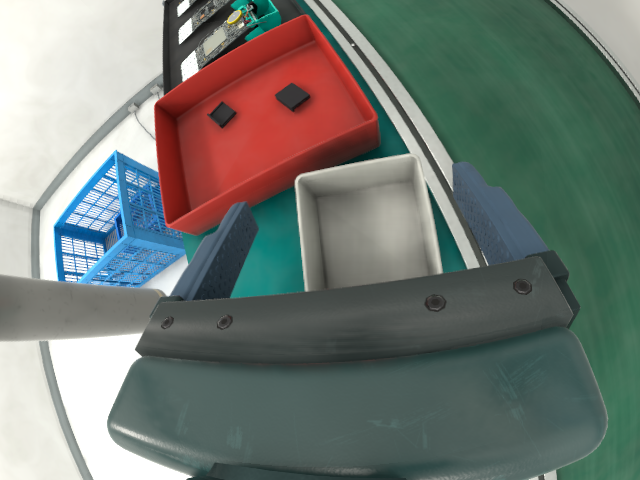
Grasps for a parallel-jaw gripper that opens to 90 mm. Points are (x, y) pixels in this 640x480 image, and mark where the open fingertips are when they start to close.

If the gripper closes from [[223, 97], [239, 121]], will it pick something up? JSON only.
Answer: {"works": false, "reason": "slips"}

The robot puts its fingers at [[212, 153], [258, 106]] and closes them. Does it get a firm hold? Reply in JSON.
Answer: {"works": false, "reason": "misses"}

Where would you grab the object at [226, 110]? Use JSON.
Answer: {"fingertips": [[215, 104], [230, 128]]}

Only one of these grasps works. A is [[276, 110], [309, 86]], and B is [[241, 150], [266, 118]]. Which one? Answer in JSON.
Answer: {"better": "A", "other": "misses"}

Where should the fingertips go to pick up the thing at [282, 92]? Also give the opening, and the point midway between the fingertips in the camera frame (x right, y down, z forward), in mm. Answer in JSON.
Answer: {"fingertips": [[276, 113], [309, 83]], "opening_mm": 46, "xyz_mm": [-28, -146, 272]}

